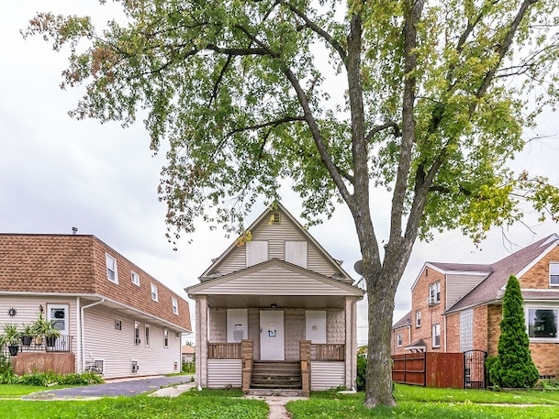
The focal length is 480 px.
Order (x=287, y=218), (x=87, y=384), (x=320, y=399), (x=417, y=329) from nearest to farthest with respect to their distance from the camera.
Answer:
(x=320, y=399)
(x=87, y=384)
(x=287, y=218)
(x=417, y=329)

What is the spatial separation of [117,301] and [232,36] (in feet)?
42.6

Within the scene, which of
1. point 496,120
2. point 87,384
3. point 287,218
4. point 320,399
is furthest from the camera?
point 287,218

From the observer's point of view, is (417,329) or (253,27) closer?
(253,27)

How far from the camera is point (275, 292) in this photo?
1473 cm

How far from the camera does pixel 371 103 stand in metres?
13.4

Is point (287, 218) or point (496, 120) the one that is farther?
point (287, 218)

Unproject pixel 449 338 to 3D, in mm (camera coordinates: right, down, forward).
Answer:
(8653, 6595, 24475)

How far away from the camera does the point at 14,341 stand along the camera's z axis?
56.7 feet

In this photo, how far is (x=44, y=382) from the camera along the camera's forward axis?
15.0 metres

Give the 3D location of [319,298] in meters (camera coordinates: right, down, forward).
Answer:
(1.31, 2.90, 15.63)

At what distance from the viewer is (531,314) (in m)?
19.6

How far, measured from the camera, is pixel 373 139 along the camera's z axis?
13.5 meters

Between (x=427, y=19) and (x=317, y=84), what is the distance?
3476mm

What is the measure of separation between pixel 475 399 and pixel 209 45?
460 inches

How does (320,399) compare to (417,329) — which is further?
(417,329)

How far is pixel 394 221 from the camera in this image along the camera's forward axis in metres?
10.5

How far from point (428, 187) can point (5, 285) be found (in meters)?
16.0

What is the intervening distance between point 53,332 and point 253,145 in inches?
406

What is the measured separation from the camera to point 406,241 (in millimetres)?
10560

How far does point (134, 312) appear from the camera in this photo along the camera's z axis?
75.0 ft

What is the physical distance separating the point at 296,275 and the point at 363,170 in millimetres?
4929

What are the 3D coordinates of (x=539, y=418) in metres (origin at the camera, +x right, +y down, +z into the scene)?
(5.06, 4.07, 9.35)
